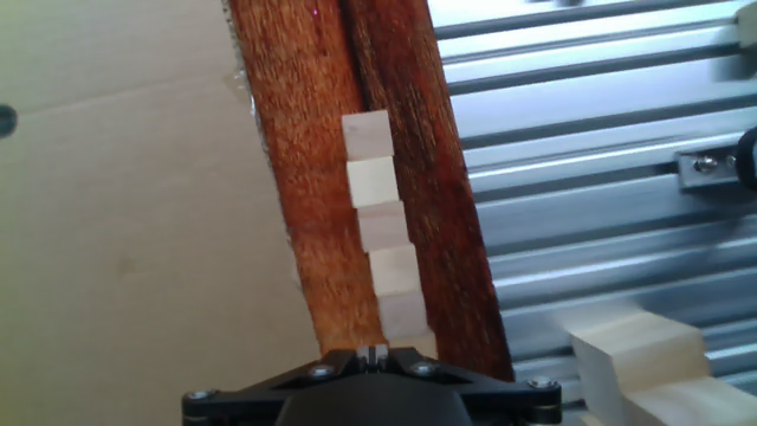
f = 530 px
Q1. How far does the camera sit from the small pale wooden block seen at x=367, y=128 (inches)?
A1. 13.4in.

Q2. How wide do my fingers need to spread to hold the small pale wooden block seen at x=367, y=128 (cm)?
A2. 3.0cm.

